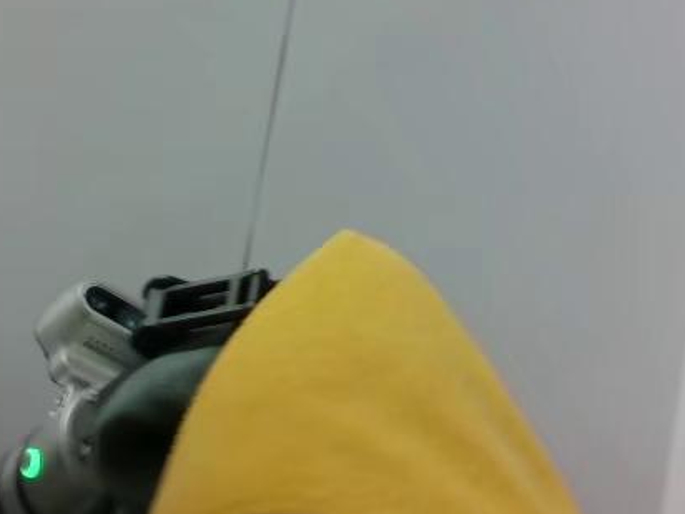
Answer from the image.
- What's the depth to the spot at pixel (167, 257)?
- about 78.5 cm
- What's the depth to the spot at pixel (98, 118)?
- about 78.5 cm
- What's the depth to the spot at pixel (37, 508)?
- about 47.2 cm
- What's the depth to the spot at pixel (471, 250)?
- about 86.6 cm
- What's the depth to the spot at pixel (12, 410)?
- about 73.9 cm
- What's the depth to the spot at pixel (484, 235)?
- about 87.2 cm
